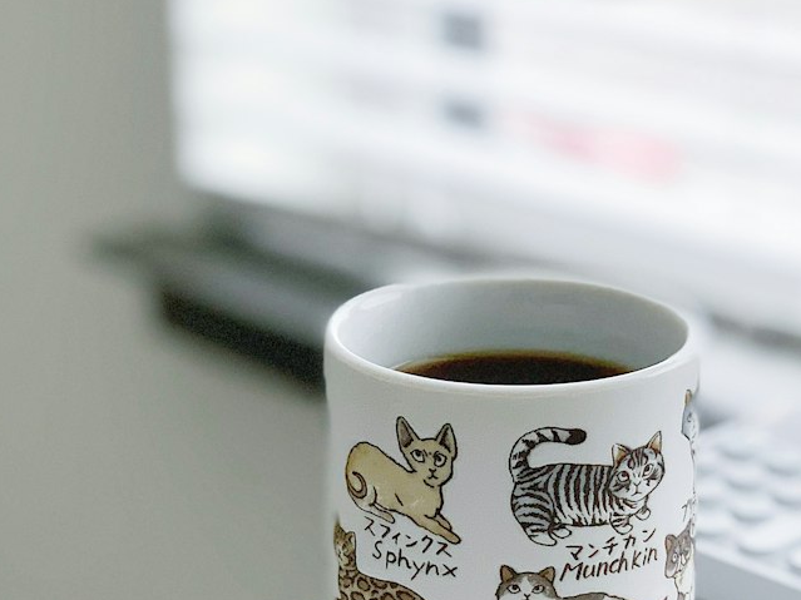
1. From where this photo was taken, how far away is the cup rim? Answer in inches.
Approximately 21.2 inches.
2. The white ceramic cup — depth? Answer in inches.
Approximately 19.4 inches.
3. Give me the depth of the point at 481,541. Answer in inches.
Approximately 19.4 inches.
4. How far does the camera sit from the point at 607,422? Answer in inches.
Approximately 19.2 inches.
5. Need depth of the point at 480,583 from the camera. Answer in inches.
Approximately 19.5 inches.
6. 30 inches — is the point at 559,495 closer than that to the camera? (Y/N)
Y.
